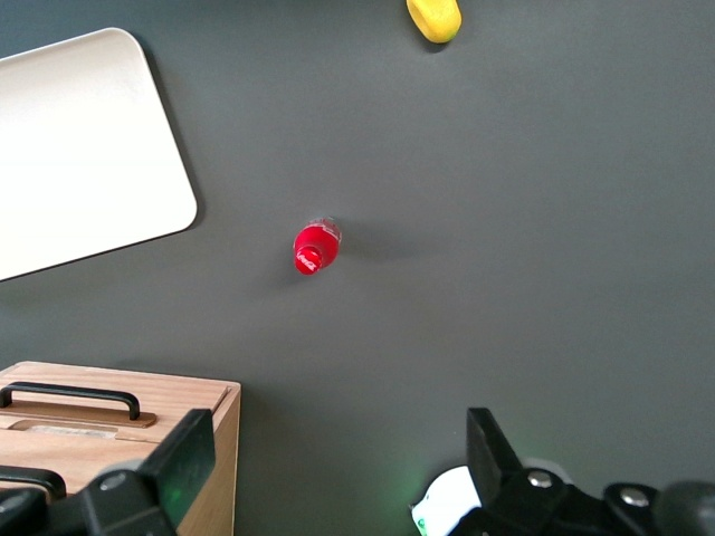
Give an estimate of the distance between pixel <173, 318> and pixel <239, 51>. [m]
About 0.381 m

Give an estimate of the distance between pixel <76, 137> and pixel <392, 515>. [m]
About 0.747 m

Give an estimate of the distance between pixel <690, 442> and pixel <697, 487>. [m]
About 0.814 m

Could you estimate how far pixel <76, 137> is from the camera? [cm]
About 56.5 cm

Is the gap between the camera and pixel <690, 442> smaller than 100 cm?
Yes

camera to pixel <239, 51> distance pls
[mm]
About 551 mm

